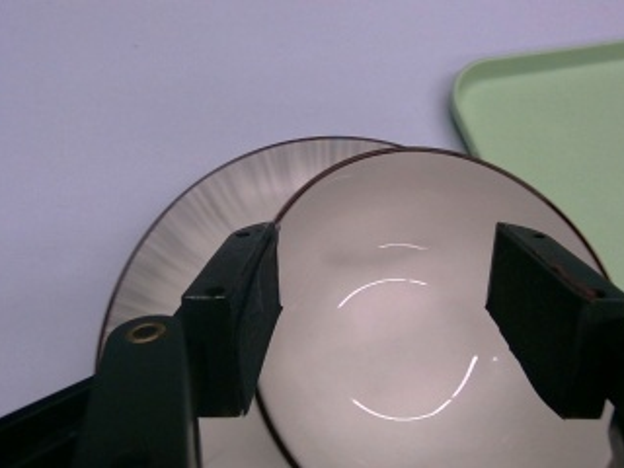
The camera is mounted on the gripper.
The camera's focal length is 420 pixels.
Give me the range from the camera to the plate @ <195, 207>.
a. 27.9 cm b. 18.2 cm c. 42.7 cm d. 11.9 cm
b

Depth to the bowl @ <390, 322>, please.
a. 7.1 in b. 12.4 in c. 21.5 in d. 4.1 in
a

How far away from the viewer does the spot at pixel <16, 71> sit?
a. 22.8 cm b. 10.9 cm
a

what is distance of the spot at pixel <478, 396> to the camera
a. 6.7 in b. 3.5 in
a

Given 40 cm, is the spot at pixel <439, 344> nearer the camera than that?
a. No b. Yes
b

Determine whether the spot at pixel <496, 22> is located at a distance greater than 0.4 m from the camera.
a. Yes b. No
b

